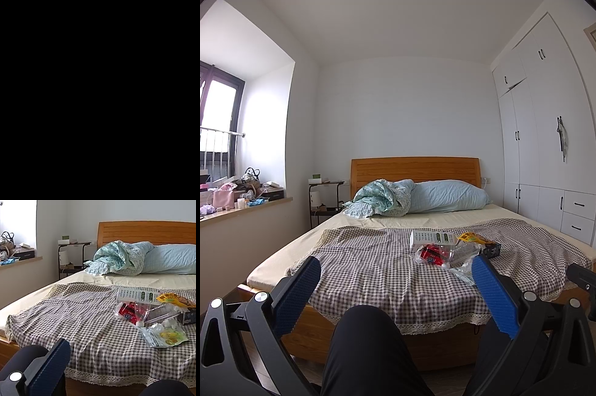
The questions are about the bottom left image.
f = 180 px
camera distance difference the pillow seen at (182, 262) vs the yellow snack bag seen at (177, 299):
90 cm
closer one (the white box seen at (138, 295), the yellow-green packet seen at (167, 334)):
the yellow-green packet
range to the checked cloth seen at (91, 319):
73 cm
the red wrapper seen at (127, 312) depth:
71 cm
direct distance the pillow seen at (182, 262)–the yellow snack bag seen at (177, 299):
109 cm
